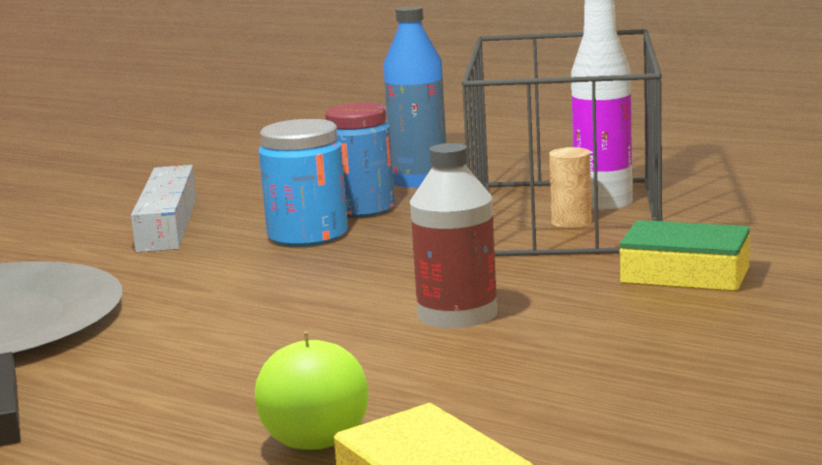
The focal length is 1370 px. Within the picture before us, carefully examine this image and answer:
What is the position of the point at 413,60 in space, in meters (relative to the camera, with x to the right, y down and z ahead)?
(0.003, -0.187, 1.493)

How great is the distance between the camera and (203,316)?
1.184 metres

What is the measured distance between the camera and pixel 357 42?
2487 mm

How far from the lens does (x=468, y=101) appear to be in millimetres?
1291

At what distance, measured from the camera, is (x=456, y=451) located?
32.44 inches

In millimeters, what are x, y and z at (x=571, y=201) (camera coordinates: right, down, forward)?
(158, -30, 1350)

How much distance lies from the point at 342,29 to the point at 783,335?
169.4 cm

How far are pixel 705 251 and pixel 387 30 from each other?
1515 millimetres

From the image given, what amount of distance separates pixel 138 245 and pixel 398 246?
0.858ft

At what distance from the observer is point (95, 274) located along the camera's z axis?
49.87 inches

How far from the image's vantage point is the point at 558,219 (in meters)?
1.361

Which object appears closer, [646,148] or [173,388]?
[173,388]

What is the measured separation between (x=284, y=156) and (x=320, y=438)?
18.71 inches

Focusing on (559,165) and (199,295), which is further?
(559,165)

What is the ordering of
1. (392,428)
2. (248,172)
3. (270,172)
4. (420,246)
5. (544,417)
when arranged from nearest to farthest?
(392,428) < (544,417) < (420,246) < (270,172) < (248,172)

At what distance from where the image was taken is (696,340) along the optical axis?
1.065 meters

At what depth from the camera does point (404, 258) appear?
1.300 metres
